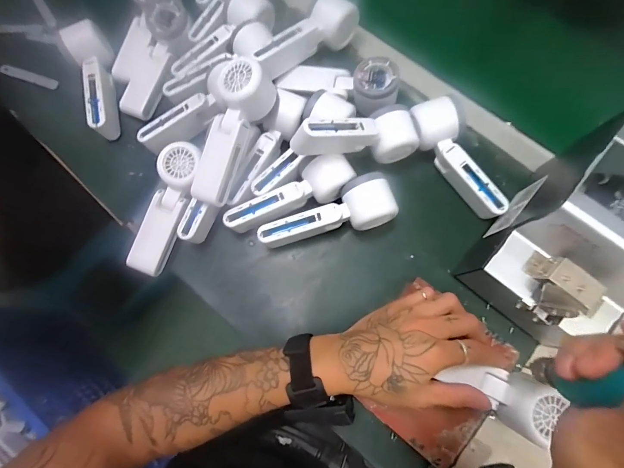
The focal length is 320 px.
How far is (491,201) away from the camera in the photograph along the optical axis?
0.379m

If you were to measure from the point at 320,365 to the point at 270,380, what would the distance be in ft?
0.161

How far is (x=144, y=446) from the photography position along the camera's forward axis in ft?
0.986

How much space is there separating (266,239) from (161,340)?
0.840 metres

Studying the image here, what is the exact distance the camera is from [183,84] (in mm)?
432

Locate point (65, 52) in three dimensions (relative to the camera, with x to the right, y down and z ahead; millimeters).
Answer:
(-326, -240, 428)

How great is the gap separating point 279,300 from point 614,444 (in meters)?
0.306

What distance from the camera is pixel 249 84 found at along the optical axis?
351 mm

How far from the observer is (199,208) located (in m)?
0.391

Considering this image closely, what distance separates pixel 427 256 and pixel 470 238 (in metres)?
0.058

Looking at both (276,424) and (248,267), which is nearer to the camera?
(248,267)

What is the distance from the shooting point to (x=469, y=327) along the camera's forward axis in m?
0.306

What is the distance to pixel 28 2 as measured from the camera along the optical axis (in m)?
0.491

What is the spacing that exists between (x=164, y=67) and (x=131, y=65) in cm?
4.7

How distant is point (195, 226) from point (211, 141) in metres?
0.102

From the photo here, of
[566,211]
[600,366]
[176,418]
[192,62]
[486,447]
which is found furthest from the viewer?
[192,62]

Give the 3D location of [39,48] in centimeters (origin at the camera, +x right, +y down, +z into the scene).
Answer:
(-41.4, -28.1, 49.1)

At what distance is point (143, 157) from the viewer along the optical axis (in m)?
0.433

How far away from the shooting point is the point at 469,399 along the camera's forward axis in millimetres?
293

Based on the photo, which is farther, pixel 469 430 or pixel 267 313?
pixel 267 313

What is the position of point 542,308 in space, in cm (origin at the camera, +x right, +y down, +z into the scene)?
(22.4, 7.3, 31.4)

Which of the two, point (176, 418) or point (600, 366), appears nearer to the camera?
point (600, 366)

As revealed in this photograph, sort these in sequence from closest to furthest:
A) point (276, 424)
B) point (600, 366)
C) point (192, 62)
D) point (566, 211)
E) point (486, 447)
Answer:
point (600, 366) → point (566, 211) → point (486, 447) → point (192, 62) → point (276, 424)
